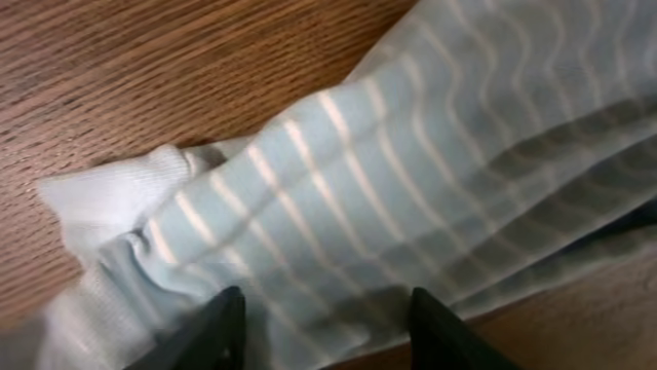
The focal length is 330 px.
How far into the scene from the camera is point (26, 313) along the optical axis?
9.4 centimetres

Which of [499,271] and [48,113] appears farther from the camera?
[499,271]

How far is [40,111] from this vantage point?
0.085 meters

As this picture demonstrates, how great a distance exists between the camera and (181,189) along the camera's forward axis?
0.089 metres

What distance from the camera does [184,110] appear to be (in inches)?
3.56

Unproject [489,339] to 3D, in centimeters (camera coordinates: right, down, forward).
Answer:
(5.8, 5.6, 12.0)

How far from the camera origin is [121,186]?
0.088 metres

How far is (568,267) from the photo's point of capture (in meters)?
0.115

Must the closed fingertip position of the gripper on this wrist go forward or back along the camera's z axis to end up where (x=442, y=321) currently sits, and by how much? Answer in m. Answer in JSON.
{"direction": "back", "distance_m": 0.024}

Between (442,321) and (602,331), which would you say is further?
(602,331)

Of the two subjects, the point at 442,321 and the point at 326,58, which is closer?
the point at 442,321

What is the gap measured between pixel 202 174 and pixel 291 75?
0.036 metres

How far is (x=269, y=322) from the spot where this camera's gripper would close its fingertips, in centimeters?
1.9

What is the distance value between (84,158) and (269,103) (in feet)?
0.170

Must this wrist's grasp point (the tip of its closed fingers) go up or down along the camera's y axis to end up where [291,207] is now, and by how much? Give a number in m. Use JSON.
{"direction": "up", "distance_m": 0.028}

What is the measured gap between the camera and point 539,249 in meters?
0.110

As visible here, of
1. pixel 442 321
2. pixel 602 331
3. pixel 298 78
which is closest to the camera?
pixel 442 321

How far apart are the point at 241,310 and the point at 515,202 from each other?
90 mm

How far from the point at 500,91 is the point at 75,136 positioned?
12.0 centimetres

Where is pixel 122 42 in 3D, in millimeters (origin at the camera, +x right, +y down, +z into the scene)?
(-53, -37, 85)

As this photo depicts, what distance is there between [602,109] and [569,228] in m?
0.040

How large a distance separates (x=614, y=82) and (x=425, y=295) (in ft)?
0.300

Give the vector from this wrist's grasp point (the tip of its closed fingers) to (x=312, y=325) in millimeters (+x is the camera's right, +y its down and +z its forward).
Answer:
(-4, 10, 8)

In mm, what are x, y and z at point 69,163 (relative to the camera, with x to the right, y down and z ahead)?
(-70, -6, 89)

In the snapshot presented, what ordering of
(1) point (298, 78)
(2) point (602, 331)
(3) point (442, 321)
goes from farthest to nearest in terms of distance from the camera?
(2) point (602, 331), (1) point (298, 78), (3) point (442, 321)

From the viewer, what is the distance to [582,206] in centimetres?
11.2

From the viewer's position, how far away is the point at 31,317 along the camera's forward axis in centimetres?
9.4
